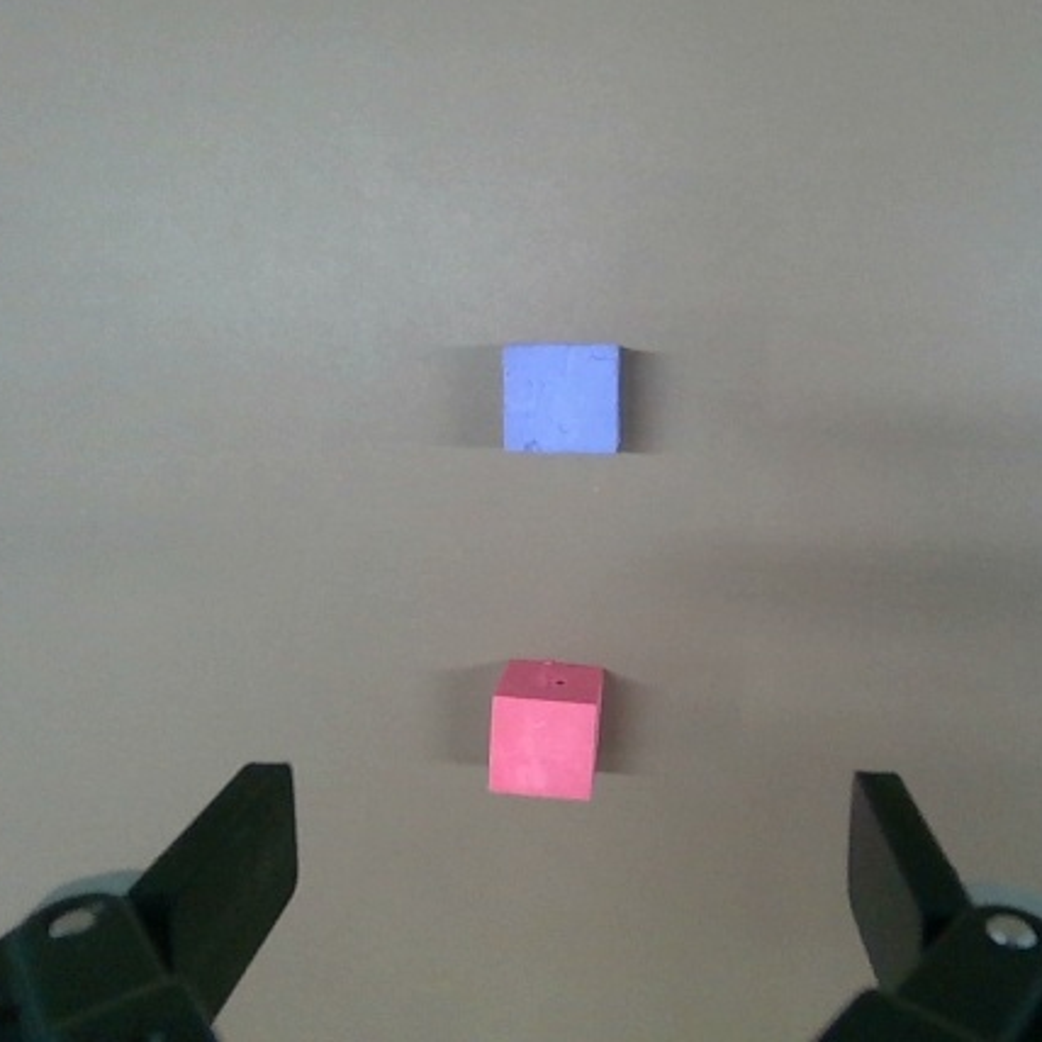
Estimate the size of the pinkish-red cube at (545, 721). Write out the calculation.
Real size ≈ 7.7 cm
Edges: (539, 794), (550, 663)
Apparent size = √((550 - 539)² + (794 - 663)²) = 131 px
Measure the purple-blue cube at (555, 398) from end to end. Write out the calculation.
Real size ≈ 6.2 cm
Edges: (505, 398), (619, 398)
Apparent size = 619 - 505 = 114 px
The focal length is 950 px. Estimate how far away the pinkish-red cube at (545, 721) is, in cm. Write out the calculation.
Distance = focal length · real size / apparent size = 950 · 7.7 / 131 = 55.8 cm
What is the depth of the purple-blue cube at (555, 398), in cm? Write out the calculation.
Distance = focal length · real size / apparent size = 950 · 6.2 / 114 = 51.7 cm
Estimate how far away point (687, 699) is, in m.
0.596
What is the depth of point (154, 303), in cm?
56.8
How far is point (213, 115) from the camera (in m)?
0.551
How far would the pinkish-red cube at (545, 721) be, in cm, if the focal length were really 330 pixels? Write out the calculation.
Distance = focal length · real size / apparent size = 330 · 7.7 / 131 = 19.4 cm
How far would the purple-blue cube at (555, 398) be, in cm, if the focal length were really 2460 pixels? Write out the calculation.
Distance = focal length · real size / apparent size = 2460 · 6.2 / 114 = 133.8 cm
